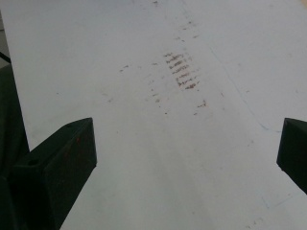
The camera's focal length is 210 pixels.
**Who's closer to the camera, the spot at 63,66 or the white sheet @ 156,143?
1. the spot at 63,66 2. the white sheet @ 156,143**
2

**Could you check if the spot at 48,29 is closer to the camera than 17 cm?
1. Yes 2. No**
2

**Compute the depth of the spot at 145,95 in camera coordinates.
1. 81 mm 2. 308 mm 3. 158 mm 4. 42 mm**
2

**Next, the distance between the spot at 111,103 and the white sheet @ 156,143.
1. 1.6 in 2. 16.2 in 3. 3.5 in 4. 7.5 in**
3

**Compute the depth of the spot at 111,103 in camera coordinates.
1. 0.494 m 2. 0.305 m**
2

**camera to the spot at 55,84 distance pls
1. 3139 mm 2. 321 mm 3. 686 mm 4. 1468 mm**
2

